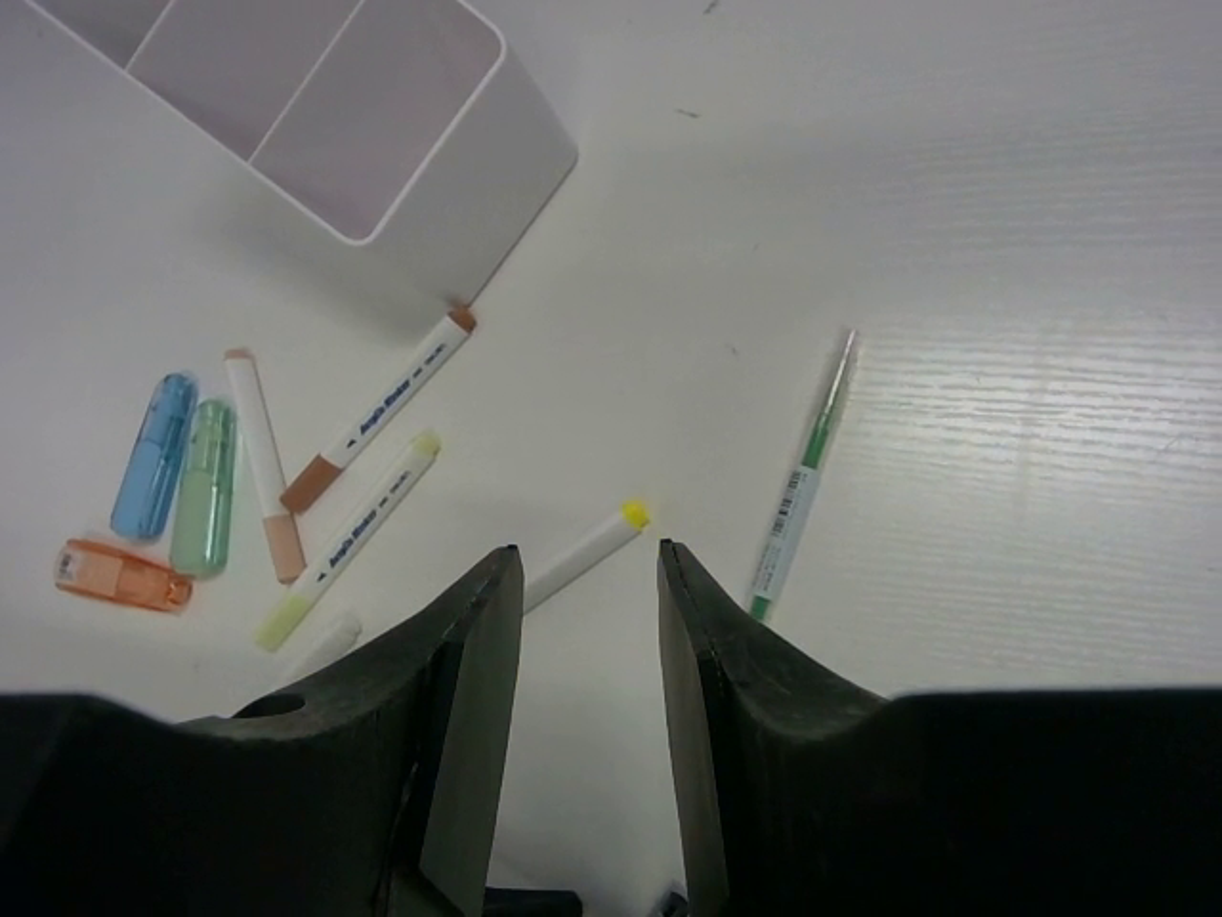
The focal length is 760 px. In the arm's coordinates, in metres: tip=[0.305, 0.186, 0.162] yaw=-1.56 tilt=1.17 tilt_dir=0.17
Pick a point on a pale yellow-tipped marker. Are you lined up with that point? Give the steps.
Pale yellow-tipped marker: at (600, 543)
Going straight down, the gripper lands at: (737, 608)
Offset right in the image: about -0.050 m
Offset up in the image: about 0.026 m
Image right, in the arm's axes = (cos(yaw), sin(yaw)) = (cos(-1.56), sin(-1.56)) = (0.011, -1.000)
Image up, in the arm's axes = (-sin(yaw), cos(yaw)) = (1.000, 0.011)
Move = offset right * image right + offset up * image up = -0.050 * (0.011, -1.000) + 0.026 * (1.000, 0.011) = (0.025, 0.050) m
Goal = tip + move = (0.305, 0.186) + (0.025, 0.050) = (0.330, 0.236) m
Length of the move = sqrt(0.025^2 + 0.050^2) = 0.056 m
Lined up (within 0.02 m)? 0.056 >= 0.02, so no
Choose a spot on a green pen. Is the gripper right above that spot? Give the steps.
Green pen: at (205, 488)
Going straight down, the gripper lands at: (737, 608)
Offset right in the image: about -0.250 m
Offset up in the image: about 0.065 m
Image right, in the arm's axes = (cos(yaw), sin(yaw)) = (cos(-1.56), sin(-1.56)) = (0.011, -1.000)
Image up, in the arm's axes = (-sin(yaw), cos(yaw)) = (1.000, 0.011)
Move = offset right * image right + offset up * image up = -0.250 * (0.011, -1.000) + 0.065 * (1.000, 0.011) = (0.062, 0.251) m
Goal = tip + move = (0.305, 0.186) + (0.062, 0.251) = (0.367, 0.437) m
Length of the move = sqrt(0.062^2 + 0.251^2) = 0.259 m
Lined up (within 0.02 m)? 0.259 >= 0.02, so no
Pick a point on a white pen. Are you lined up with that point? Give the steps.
White pen: at (451, 333)
Going straight down, the gripper lands at: (737, 608)
Offset right in the image: about -0.116 m
Offset up in the image: about 0.121 m
Image right, in the arm's axes = (cos(yaw), sin(yaw)) = (cos(-1.56), sin(-1.56)) = (0.011, -1.000)
Image up, in the arm's axes = (-sin(yaw), cos(yaw)) = (1.000, 0.011)
Move = offset right * image right + offset up * image up = -0.116 * (0.011, -1.000) + 0.121 * (1.000, 0.011) = (0.120, 0.117) m
Goal = tip + move = (0.305, 0.186) + (0.120, 0.117) = (0.425, 0.303) m
Length of the move = sqrt(0.120^2 + 0.117^2) = 0.168 m
Lined up (within 0.02 m)? 0.168 >= 0.02, so no
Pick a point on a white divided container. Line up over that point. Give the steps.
White divided container: at (392, 115)
Going straight down, the gripper lands at: (737, 608)
Offset right in the image: about -0.111 m
Offset up in the image: about 0.191 m
Image right, in the arm's axes = (cos(yaw), sin(yaw)) = (cos(-1.56), sin(-1.56)) = (0.011, -1.000)
Image up, in the arm's axes = (-sin(yaw), cos(yaw)) = (1.000, 0.011)
Move = offset right * image right + offset up * image up = -0.111 * (0.011, -1.000) + 0.191 * (1.000, 0.011) = (0.190, 0.113) m
Goal = tip + move = (0.305, 0.186) + (0.190, 0.113) = (0.495, 0.299) m
Length of the move = sqrt(0.190^2 + 0.113^2) = 0.221 m
Lined up to begin with (within 0.02 m)? 0.221 >= 0.02, so no
